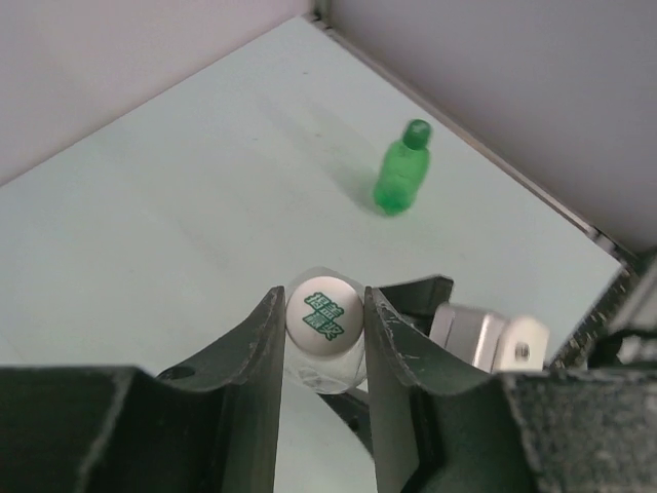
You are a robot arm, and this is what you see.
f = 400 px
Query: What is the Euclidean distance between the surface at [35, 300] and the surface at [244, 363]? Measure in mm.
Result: About 559 mm.
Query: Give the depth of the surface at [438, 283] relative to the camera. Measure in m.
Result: Its depth is about 0.216 m.
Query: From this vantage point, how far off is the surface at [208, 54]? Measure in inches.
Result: Approximately 26.7 in.
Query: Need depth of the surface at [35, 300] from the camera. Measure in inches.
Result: 19.9 in.
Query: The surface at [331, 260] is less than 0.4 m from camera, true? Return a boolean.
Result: False
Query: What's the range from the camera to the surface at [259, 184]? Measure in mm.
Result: Roughly 595 mm from the viewpoint.
